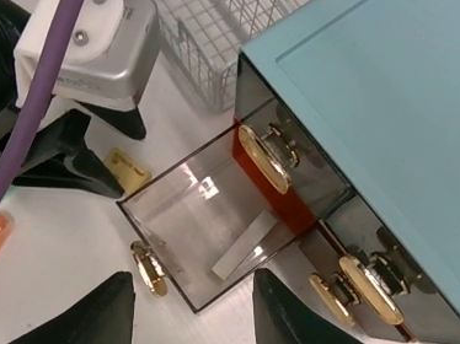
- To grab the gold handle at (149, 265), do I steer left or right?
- To line up with the gold handle at (149, 265), the gripper must shift left.
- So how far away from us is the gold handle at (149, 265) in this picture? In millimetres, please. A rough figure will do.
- In camera coordinates, the gold handle at (149, 265) has a depth of 302 mm.
